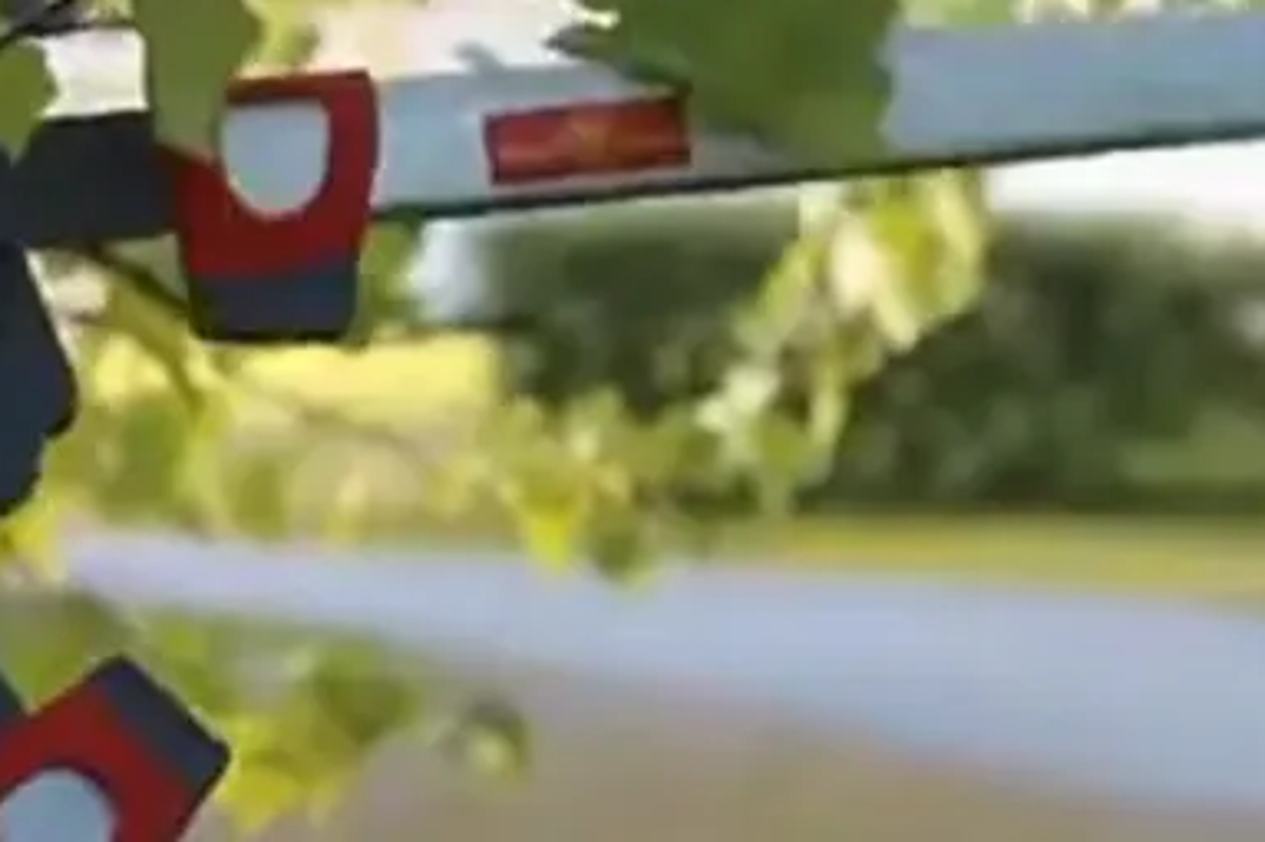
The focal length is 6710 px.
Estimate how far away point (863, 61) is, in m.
1.563
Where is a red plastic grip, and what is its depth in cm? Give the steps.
Pixel: (302, 226)
Edge pixels: (193, 275), (374, 104)
Size in pixels = √((374 − 193)² + (275 − 104)²) = 249 px
Real size ≈ 5.7 cm
Distance from the camera = focal length × real size / size in pixels = 6710 × 5.7 / 249 = 153.6 cm
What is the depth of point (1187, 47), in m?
1.595
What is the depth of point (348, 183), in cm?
153.7
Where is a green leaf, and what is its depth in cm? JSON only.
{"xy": [754, 34], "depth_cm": 156.4}
